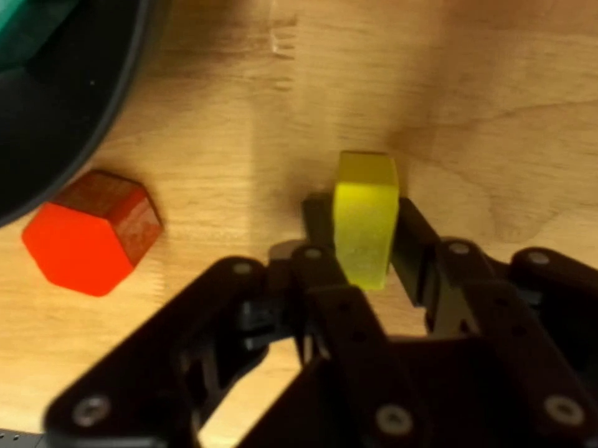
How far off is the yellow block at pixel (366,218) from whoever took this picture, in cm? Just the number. 15
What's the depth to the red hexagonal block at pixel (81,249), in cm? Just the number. 16
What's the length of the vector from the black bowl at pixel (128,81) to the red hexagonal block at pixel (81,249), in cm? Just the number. 8
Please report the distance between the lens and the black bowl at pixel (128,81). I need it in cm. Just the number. 11
